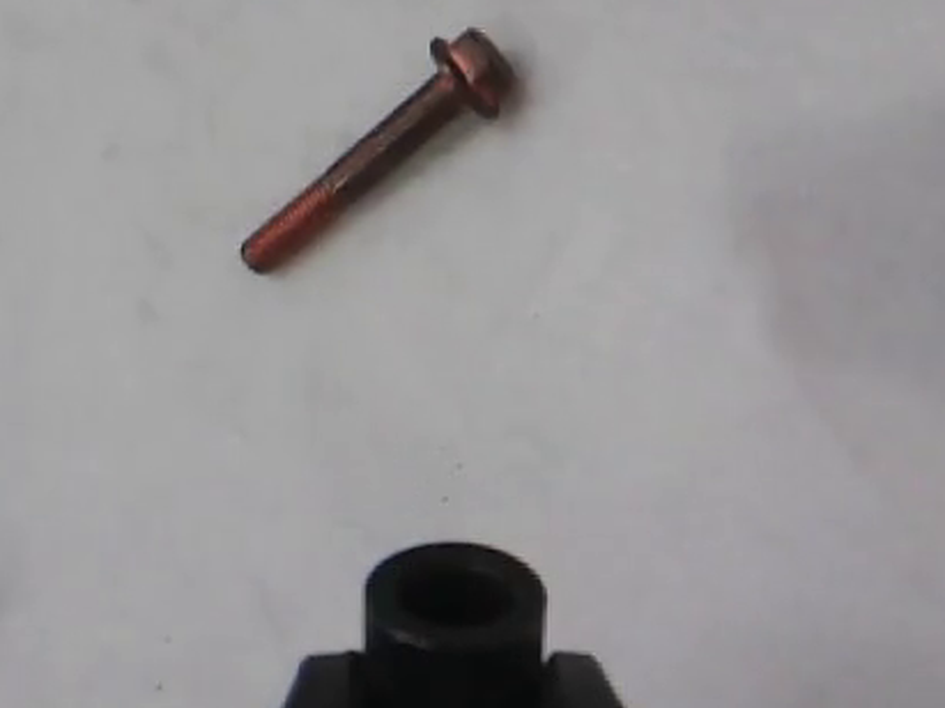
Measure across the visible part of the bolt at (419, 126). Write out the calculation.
True size ≈ 5.8 cm
Endpoints: (305, 248), (496, 45)
Size in the image = sqrt((496 - 305)^2 + (248 - 45)^2) = 279 px
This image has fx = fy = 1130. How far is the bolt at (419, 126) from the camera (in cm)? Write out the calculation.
Depth = focal length * true size / size in the image = 1130 * 5.8 / 279 = 23.5 cm
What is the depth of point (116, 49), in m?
0.253
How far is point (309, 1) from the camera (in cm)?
23.8
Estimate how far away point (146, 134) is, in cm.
25.3
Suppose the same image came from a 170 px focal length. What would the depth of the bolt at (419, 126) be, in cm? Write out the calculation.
Depth = focal length * true size / size in the image = 170 * 5.8 / 279 = 3.5 cm
